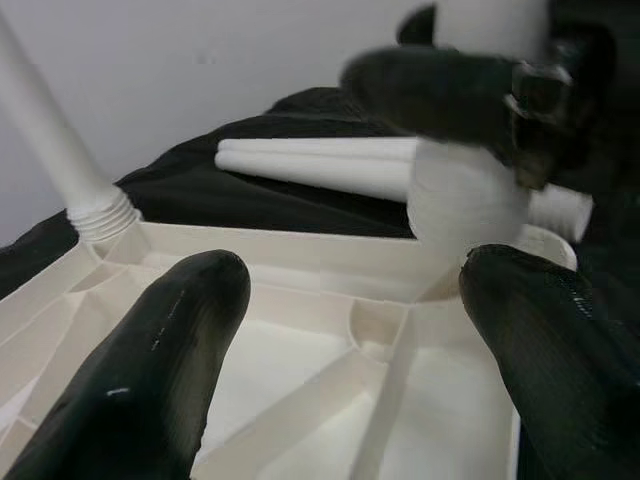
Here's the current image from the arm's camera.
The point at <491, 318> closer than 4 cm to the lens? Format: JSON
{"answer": false}
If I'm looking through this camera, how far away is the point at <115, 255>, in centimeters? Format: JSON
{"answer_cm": 32.0}
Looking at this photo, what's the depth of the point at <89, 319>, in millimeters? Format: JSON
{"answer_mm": 275}
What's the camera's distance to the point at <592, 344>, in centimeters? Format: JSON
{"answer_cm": 6.1}
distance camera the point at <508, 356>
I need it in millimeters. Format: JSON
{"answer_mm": 79}
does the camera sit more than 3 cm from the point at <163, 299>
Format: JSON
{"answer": true}
